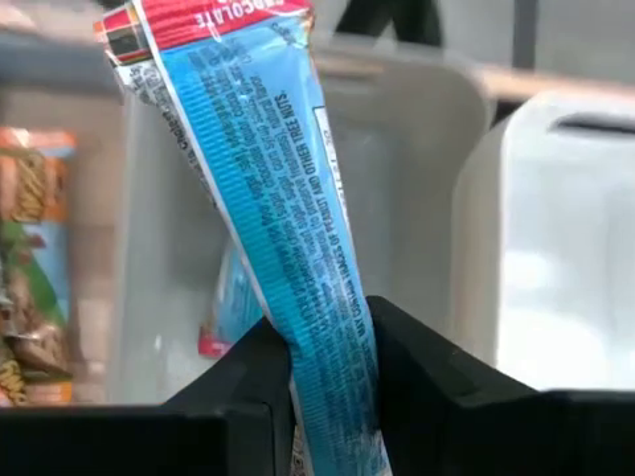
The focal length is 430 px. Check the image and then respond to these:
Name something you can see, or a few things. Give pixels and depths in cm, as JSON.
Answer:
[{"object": "light blue granola bar", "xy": [258, 198], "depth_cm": 7.1}]

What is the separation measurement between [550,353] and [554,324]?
0.017 metres

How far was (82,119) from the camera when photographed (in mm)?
218

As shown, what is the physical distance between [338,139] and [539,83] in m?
0.129

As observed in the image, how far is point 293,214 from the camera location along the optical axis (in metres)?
0.073

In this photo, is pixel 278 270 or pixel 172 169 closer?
pixel 278 270

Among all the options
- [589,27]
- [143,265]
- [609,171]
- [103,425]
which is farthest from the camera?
[589,27]

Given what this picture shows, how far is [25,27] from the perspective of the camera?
0.211m

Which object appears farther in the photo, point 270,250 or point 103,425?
point 270,250

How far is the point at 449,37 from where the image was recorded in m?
0.266

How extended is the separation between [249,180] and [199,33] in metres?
0.024

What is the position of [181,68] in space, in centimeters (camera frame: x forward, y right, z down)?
(6.4, -2.1, -2.6)

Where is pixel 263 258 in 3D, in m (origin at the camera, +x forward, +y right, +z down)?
(0.073, -0.009, 0.004)

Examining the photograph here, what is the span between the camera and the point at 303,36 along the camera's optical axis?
71mm

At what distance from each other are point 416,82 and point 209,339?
154 mm

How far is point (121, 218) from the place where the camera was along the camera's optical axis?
213 mm

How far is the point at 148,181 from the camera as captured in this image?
22.4 centimetres

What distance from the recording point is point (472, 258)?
18.4 cm
